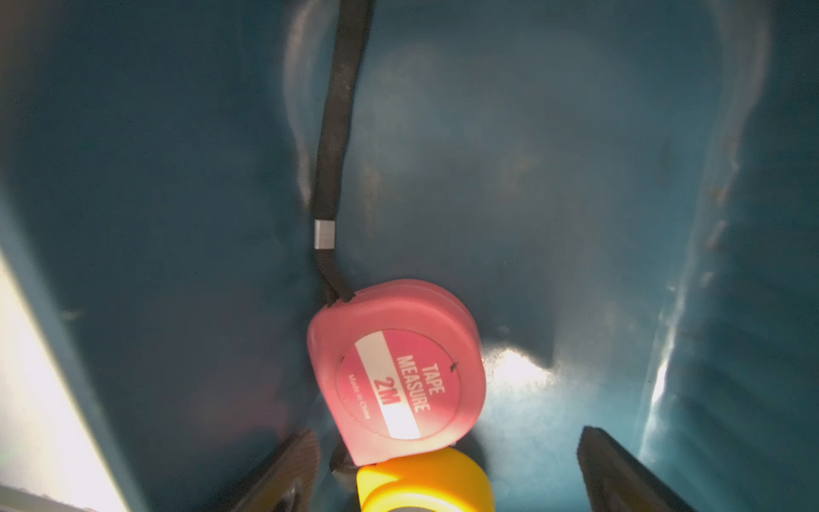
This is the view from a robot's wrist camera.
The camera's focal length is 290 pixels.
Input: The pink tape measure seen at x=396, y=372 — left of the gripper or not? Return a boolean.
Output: True
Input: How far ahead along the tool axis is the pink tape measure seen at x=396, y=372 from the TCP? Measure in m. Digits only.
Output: 0.016
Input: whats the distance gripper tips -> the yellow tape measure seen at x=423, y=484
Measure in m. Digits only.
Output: 0.038
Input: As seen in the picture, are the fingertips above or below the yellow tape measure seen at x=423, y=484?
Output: Above
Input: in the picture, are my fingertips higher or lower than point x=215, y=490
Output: Higher
